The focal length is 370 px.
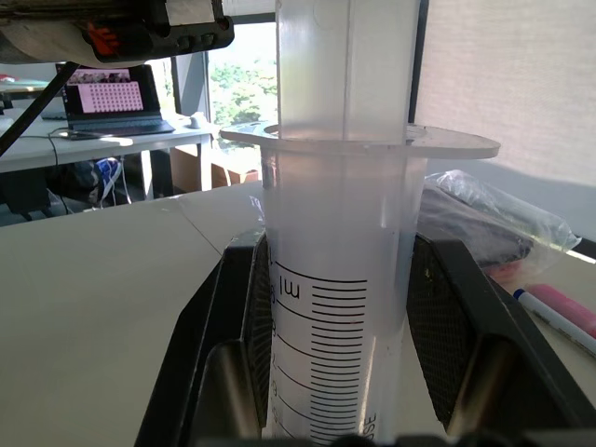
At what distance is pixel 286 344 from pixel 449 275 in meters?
0.042

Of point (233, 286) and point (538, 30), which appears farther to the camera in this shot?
point (538, 30)

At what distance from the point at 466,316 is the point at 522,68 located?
772 millimetres

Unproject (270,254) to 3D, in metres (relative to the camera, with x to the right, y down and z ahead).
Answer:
(-0.006, 0.007, 0.086)

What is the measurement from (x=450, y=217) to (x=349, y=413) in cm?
36.4

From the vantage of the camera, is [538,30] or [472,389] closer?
[472,389]

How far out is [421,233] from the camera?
0.085 meters

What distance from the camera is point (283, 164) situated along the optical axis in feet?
0.246

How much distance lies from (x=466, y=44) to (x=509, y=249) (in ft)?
1.808

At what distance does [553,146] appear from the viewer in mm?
665

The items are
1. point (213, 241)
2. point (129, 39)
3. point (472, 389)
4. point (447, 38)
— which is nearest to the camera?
point (472, 389)

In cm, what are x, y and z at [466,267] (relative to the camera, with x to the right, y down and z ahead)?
(3.3, 0.9, 7.1)

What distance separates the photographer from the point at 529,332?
0.060 metres

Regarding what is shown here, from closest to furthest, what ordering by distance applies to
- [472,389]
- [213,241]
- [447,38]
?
1. [472,389]
2. [213,241]
3. [447,38]

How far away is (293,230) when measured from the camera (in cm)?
7.8

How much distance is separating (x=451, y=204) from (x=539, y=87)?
0.389m

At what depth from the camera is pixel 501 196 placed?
0.453 meters

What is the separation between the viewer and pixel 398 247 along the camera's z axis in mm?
79

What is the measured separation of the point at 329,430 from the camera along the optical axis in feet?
0.307

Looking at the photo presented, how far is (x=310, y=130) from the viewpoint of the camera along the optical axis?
7.3 centimetres

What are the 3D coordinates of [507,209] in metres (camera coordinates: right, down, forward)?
(0.251, -0.015, 0.435)

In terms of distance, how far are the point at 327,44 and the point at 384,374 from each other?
77mm

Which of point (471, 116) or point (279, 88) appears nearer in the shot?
point (279, 88)
